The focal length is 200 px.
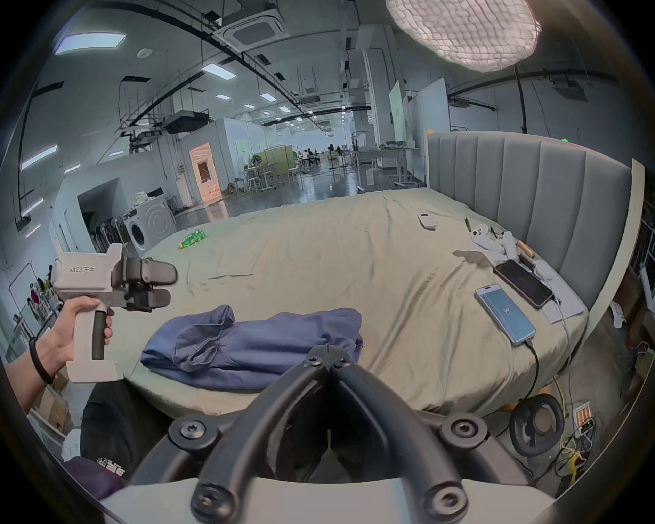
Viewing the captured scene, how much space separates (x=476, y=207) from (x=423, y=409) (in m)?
0.811

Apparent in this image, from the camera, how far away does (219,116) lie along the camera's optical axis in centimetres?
543.5

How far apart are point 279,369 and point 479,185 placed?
35.45 inches

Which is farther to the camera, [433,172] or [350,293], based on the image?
[433,172]

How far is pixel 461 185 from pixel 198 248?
1.268 m

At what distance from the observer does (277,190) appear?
5.143 meters

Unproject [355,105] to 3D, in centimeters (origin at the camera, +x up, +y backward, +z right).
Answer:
(585.2, -581.8, 102.0)

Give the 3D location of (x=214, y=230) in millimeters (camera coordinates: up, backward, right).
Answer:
(186, -1029, -663)

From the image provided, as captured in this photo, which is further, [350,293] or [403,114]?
[403,114]

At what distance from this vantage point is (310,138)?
6.453 meters

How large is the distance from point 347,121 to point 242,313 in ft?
25.766

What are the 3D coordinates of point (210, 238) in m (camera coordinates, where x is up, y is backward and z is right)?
(0.126, -0.911, -0.607)

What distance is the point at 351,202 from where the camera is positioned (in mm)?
1010

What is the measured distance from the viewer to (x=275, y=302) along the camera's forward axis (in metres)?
0.419

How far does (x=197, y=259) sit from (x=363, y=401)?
2.735 feet

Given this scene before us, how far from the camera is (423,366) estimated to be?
241mm

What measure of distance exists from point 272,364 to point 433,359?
0.771ft

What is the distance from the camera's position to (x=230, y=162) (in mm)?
5934

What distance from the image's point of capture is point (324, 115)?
601.6 cm

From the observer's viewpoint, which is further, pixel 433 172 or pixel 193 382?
pixel 433 172

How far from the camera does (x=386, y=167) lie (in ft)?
17.659

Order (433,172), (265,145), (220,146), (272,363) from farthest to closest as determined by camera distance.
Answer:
(265,145), (220,146), (433,172), (272,363)

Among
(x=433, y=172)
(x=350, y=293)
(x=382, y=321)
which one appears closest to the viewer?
(x=382, y=321)
